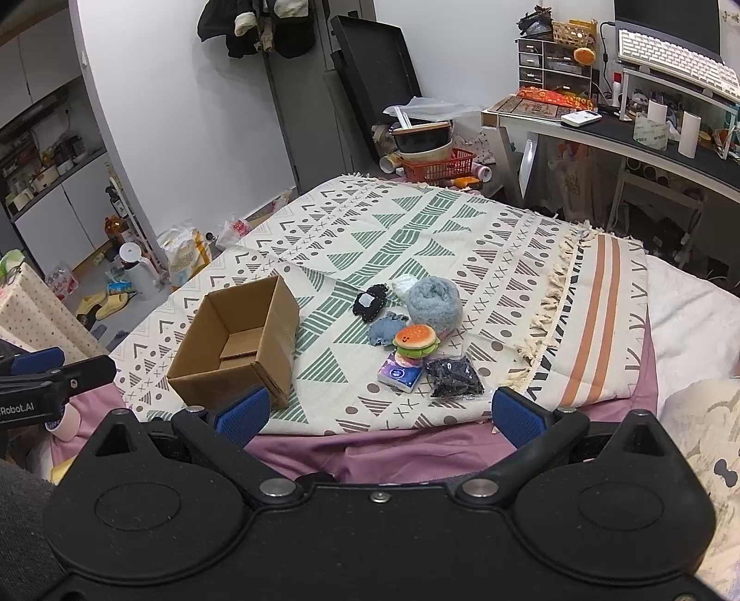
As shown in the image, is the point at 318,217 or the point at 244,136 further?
the point at 244,136

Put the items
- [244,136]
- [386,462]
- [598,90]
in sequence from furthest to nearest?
[244,136], [598,90], [386,462]

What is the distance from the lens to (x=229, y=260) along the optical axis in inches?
30.93

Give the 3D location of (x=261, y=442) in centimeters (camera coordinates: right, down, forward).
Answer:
(-16.0, 18.5, 42.1)

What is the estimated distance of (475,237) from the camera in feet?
2.183

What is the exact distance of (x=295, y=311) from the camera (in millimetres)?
556

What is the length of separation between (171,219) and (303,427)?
4.829 feet

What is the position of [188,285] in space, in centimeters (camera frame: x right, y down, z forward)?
(-46.3, -4.8, 74.6)

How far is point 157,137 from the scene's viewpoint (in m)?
1.206

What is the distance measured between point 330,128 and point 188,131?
716 mm

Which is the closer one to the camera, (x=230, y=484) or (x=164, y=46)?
(x=230, y=484)

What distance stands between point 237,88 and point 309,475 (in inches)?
71.05

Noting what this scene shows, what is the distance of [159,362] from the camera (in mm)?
583

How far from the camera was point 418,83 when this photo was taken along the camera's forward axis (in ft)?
3.644

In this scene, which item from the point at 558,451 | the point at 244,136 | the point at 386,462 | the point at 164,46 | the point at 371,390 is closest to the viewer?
the point at 558,451

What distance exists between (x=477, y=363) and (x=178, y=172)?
5.236 ft

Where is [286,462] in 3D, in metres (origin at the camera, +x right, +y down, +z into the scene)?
(-0.122, 0.206, 0.409)

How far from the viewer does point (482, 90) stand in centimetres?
100.2

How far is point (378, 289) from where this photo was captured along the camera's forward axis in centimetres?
57.0

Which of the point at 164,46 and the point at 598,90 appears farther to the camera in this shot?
the point at 164,46

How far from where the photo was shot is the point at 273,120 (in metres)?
1.682

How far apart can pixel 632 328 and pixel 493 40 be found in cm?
99.9

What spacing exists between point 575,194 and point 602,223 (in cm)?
13.0
